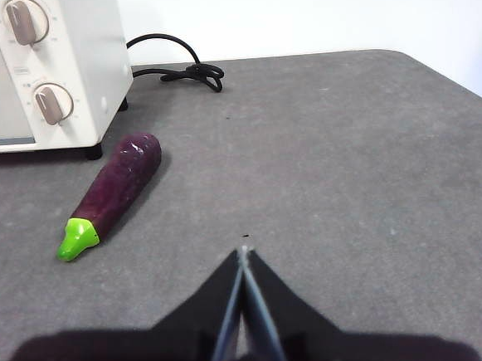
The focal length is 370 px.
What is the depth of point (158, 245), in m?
0.309
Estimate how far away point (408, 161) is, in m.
0.409
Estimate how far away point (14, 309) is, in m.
0.259
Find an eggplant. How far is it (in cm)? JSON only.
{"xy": [133, 162], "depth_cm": 35.3}
